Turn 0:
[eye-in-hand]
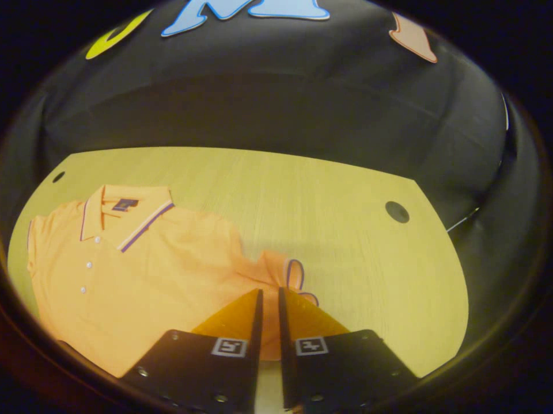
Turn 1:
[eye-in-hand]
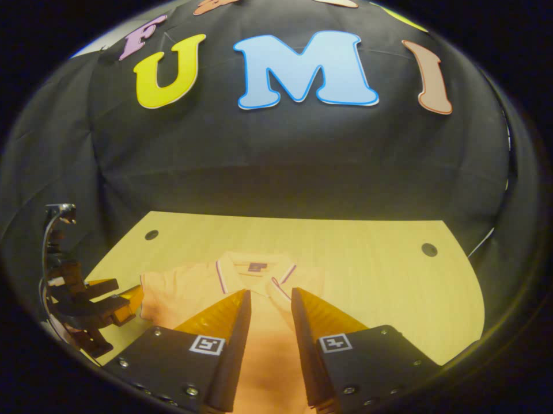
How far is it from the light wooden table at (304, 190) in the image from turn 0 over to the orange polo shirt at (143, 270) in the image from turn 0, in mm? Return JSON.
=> {"value_mm": 262}
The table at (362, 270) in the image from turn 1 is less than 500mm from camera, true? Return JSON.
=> {"value": true}
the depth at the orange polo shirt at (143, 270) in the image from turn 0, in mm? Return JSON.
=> {"value_mm": 157}
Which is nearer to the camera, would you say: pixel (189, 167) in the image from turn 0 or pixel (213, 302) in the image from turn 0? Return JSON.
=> {"value": "pixel (213, 302) in the image from turn 0"}
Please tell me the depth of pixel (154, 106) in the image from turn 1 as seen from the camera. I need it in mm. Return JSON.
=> {"value_mm": 414}
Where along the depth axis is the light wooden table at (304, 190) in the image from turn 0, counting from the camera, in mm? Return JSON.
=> {"value_mm": 292}
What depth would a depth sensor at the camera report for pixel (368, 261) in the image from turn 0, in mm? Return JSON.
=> {"value_mm": 196}
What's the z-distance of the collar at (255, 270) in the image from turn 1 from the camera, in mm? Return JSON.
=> {"value_mm": 365}
